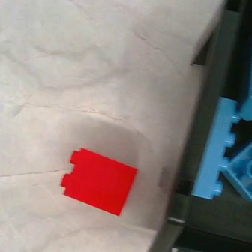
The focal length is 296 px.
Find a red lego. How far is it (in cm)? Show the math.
Position in the image: (99, 181)
Opposite edges: (71, 171), (129, 193)
Span in the image = √((129 - 71)² + (193 - 171)²) = 62 px
Real span ≈ 3.9 cm
Distance from the camera = focal length · real span / span in the image = 296 · 3.9 / 62 = 18.6 cm
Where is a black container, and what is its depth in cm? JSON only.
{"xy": [194, 147], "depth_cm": 13.7}
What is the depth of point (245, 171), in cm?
19.0
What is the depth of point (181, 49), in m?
0.215
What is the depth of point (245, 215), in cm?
21.2
